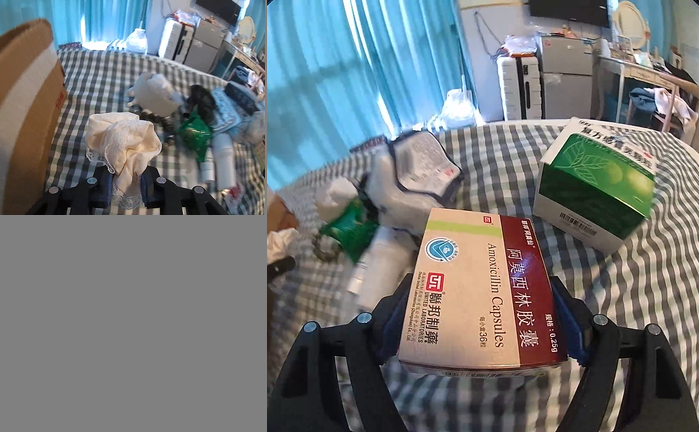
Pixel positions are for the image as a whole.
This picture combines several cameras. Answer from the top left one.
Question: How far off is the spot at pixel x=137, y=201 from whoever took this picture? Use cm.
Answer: about 7.8 cm

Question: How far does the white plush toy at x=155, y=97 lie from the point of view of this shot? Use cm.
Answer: about 17.2 cm

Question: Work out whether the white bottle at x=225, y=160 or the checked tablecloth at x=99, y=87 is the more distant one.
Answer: the checked tablecloth

